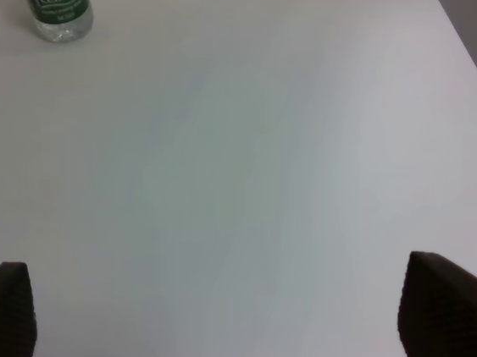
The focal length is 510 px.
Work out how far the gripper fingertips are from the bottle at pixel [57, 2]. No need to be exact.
39 cm
